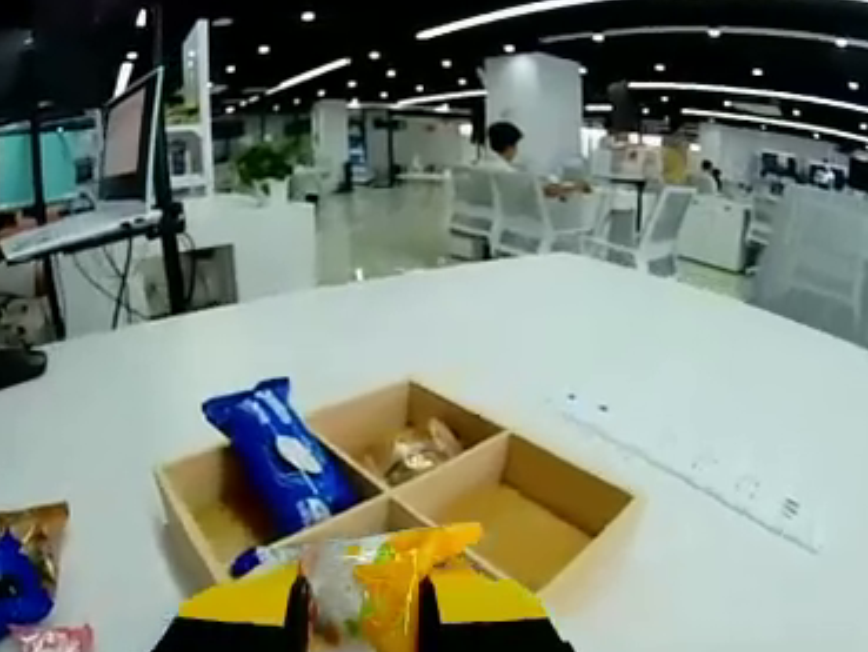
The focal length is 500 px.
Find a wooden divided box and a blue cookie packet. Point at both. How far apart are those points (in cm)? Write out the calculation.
Wooden divided box: pixel (546, 514), depth: about 27.8 cm
Blue cookie packet: pixel (302, 486), depth: about 25.3 cm
Difference in the image plane: about 14.8 cm
Depth difference = 27.8 - 25.3 = 2.5 cm
Distance = sqrt(difference in the image plane^2 + depth difference^2) = sqrt(14.8^2 + 2.5^2) = 15.0 cm
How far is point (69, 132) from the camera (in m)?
1.432
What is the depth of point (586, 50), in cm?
448.4
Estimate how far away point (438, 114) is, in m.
4.910
